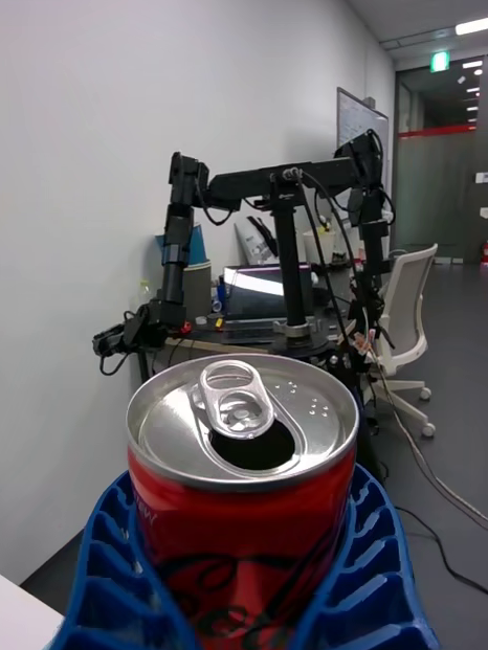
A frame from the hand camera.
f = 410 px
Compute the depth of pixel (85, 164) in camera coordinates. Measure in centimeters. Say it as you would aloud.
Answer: One hundred forty-two centimetres.
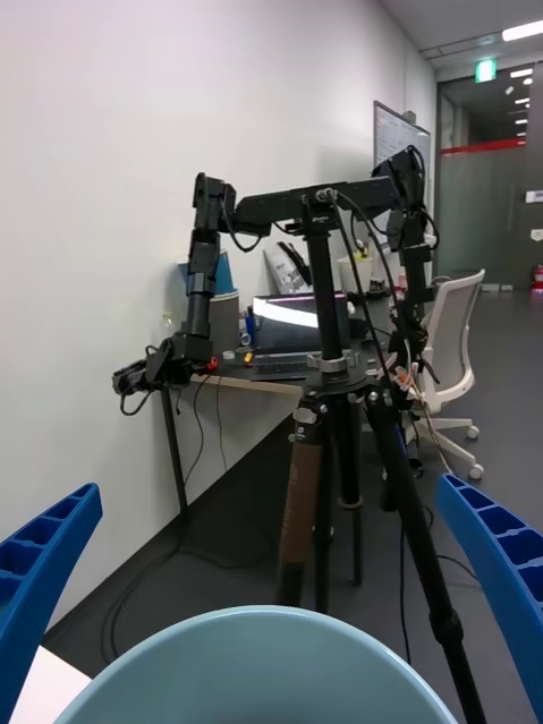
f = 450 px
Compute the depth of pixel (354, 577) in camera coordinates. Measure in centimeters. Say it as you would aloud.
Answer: One hundred fifty-two centimetres.
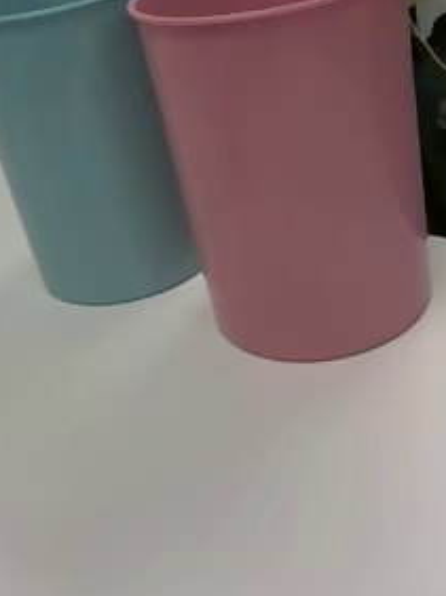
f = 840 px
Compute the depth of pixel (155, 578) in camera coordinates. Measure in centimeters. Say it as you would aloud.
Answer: Forty-one centimetres.
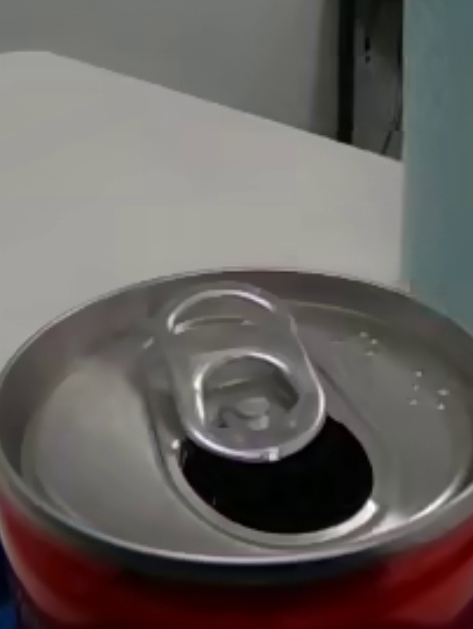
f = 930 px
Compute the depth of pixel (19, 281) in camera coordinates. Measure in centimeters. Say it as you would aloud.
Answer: Forty-six centimetres.
